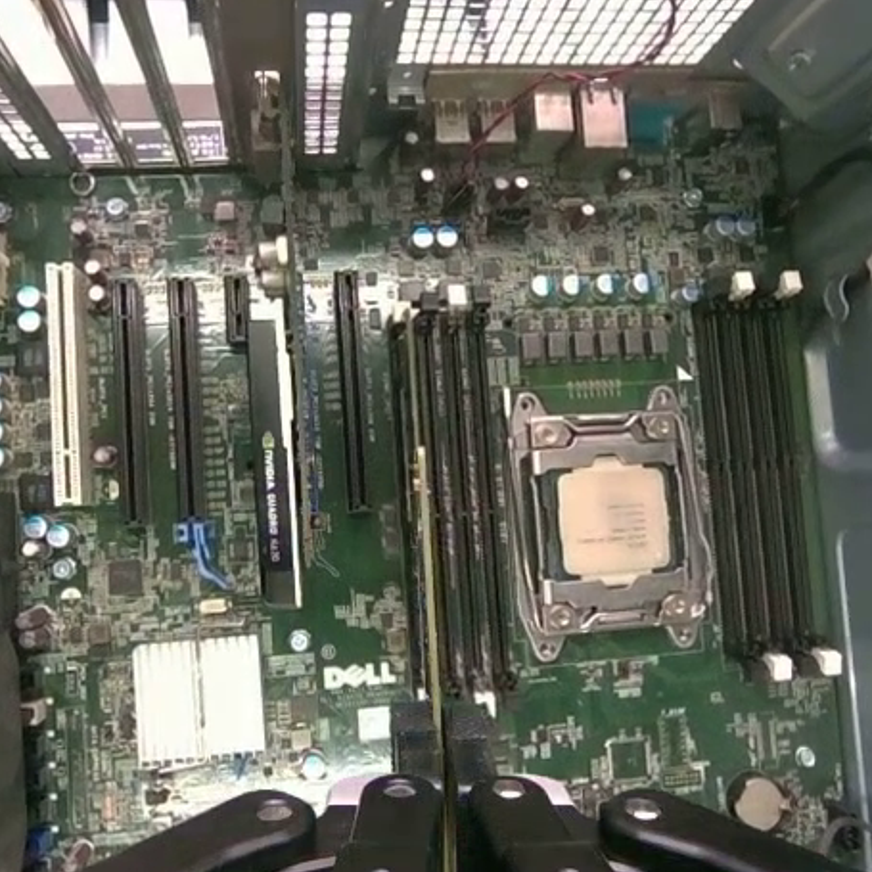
I need the width of the white heatsink. Use a full sentence. Answer: To fit around the white heatsink, the fingers should spread 4.3 cm.
Roughly how far is the white heatsink located at (x=194, y=696) from the socket located at (x=608, y=520) in the actual scene? Use a full sentence. Answer: A straight line from the white heatsink to the socket would be 16.5 cm long.
What depth does the camera see the socket at? Use a full sentence. Answer: The z-distance from the camera to the socket is 28.9 cm.
